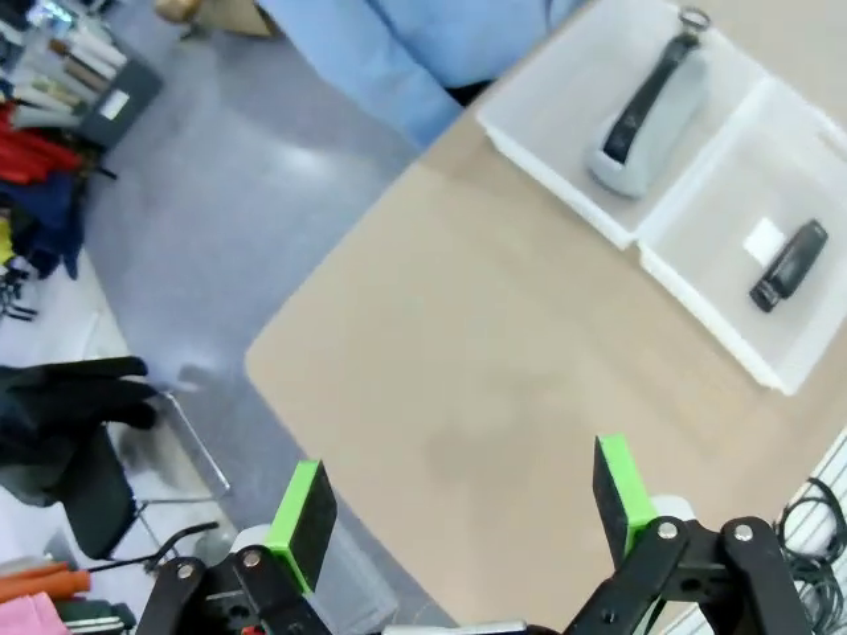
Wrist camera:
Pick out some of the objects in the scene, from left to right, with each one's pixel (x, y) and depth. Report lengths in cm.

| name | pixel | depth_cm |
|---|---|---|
| black chair | [99, 503] | 129.0 |
| gray storage box | [136, 84] | 202.3 |
| clear plastic bin | [351, 595] | 137.5 |
| clear plastic bin | [545, 118] | 53.2 |
| clear plastic bin | [782, 166] | 44.1 |
| black stapler | [797, 257] | 38.6 |

